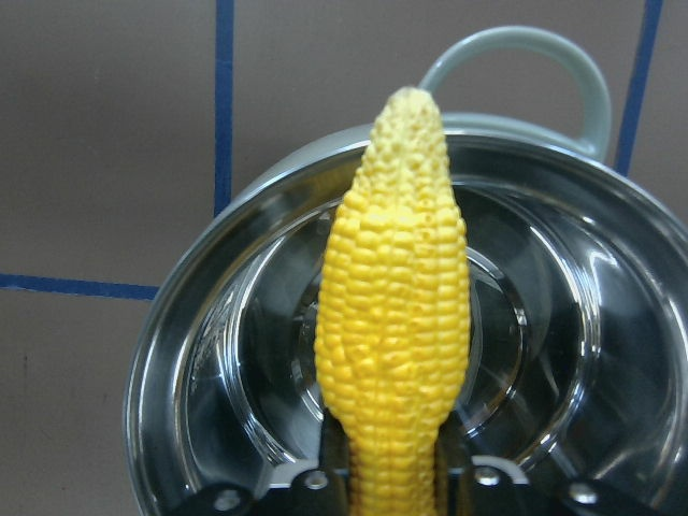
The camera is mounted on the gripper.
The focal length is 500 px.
the depth at point 46,405, in meters?
Answer:
roughly 0.336 m
the depth at point 670,343, in meters?
Answer:
roughly 0.200 m
the depth at point 134,315, in meters?
Answer:
roughly 0.321 m
the depth at point 538,324, in meters?
Answer:
roughly 0.269 m
the depth at point 97,411, in meters?
Answer:
roughly 0.337 m
the depth at point 289,485, in meters?
Answer:
roughly 0.113 m
